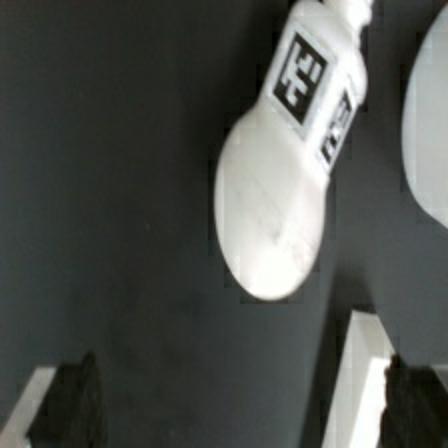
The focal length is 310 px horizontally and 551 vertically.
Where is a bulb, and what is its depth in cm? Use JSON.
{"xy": [281, 181], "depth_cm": 15.0}
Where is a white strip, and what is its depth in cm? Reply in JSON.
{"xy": [367, 371], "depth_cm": 21.8}
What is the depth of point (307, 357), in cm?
24.8
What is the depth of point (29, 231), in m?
0.206
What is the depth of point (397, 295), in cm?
23.9
